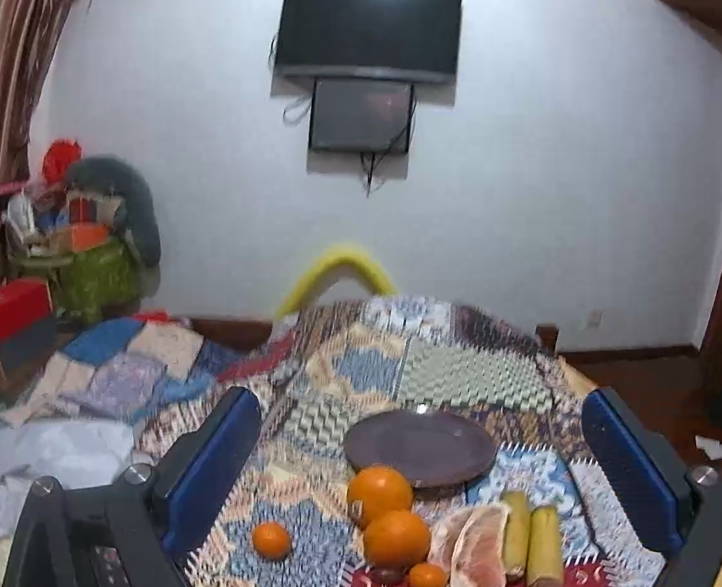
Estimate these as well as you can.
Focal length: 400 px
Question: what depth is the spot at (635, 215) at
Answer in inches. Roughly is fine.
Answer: 62

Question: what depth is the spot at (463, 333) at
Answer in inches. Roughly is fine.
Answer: 32

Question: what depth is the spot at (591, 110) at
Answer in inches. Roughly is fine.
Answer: 56

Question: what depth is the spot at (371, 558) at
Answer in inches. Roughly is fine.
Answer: 12

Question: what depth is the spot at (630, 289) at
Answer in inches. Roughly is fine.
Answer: 67

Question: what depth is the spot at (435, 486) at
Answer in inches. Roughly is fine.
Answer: 16

